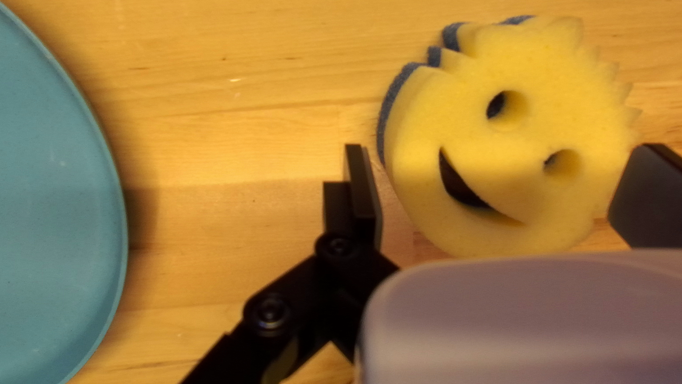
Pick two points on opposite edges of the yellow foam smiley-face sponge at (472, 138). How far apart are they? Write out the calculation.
Actual size ≈ 9.9 cm
Edges: (379, 144), (634, 129)
Size in the image = √((634 − 379)² + (144 − 129)²) = 255 px
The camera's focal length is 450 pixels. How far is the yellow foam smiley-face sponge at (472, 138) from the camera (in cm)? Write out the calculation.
Distance = focal length × actual size ÷ size in the image = 450 × 9.9 ÷ 255 = 17.5 cm
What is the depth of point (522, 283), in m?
0.073
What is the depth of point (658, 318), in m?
0.067
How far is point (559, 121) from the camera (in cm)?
17.7
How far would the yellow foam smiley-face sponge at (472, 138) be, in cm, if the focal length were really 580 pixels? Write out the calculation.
Distance = focal length × actual size ÷ size in the image = 580 × 9.9 ÷ 255 = 22.5 cm
